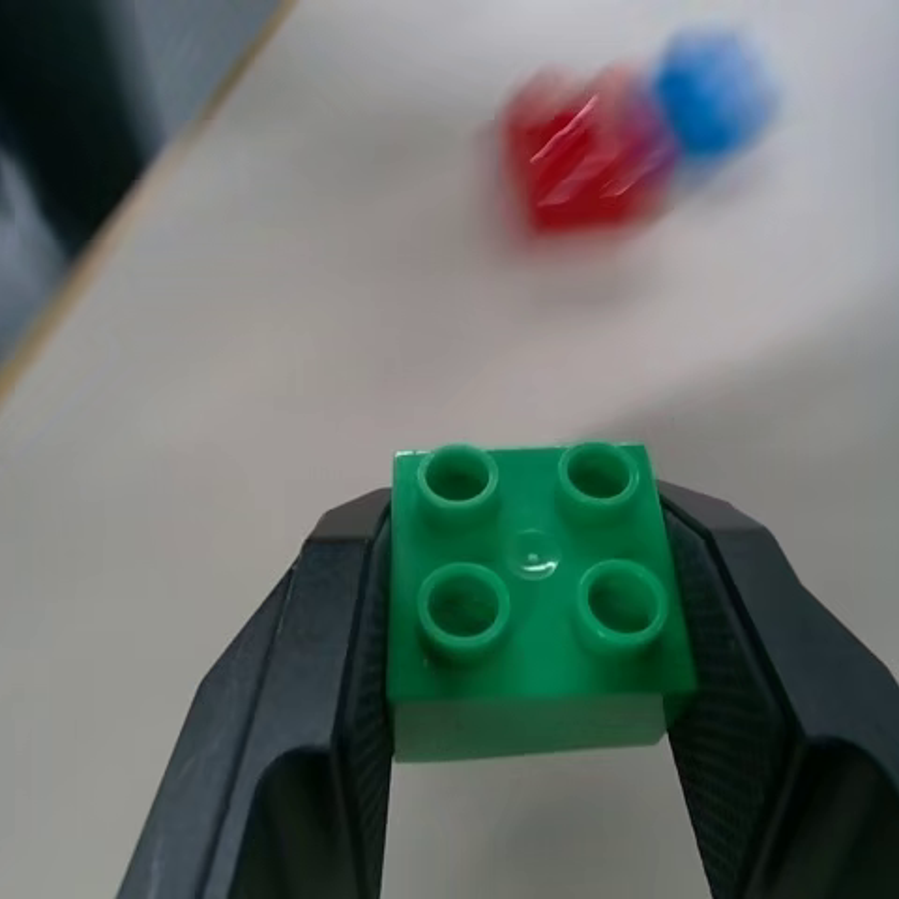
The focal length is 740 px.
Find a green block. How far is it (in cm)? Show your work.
Position in the image: (532, 594)
Opposite edges: (389, 607), (677, 585)
Span in pixels = √((677 - 389)² + (607 - 585)²) = 289 px
True span ≈ 3.0 cm
Depth = focal length · true span / span in pixels = 740 · 3.0 / 289 = 7.7 cm
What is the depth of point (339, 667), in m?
0.06
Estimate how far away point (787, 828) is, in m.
0.06
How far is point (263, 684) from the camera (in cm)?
6.2
